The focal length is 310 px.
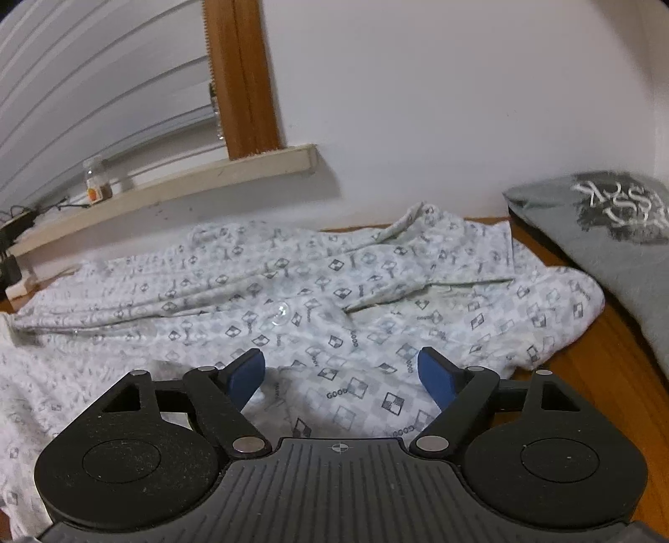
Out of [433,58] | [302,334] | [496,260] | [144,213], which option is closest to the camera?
[302,334]

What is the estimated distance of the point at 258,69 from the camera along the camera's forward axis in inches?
11.91

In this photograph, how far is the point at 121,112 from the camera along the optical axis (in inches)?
15.57

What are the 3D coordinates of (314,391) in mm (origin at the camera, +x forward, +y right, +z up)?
(144, -15, -52)

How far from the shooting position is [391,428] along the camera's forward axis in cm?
12.5

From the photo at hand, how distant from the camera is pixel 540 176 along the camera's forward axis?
0.348 metres

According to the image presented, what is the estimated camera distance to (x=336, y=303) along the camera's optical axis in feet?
0.747

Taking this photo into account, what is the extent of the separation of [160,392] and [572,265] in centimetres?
31.3

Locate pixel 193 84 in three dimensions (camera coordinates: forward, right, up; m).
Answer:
(0.381, -0.239, 0.314)

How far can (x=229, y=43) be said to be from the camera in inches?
11.13

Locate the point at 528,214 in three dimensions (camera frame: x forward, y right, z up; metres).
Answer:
(0.303, 0.205, 0.077)

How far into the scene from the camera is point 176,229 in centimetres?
42.5

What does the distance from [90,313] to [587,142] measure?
2.233ft

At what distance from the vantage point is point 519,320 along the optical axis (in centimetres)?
16.6

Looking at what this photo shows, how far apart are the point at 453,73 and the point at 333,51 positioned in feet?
0.476

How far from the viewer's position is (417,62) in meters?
0.298

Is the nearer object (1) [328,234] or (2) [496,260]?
(2) [496,260]

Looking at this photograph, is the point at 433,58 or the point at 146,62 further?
the point at 146,62

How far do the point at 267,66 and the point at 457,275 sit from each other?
32.1 centimetres

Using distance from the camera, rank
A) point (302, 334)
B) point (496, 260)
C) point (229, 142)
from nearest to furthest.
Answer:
1. point (302, 334)
2. point (496, 260)
3. point (229, 142)

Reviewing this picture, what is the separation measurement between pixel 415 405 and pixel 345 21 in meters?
0.394

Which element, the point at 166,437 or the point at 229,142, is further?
the point at 229,142

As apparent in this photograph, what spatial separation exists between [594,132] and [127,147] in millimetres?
755
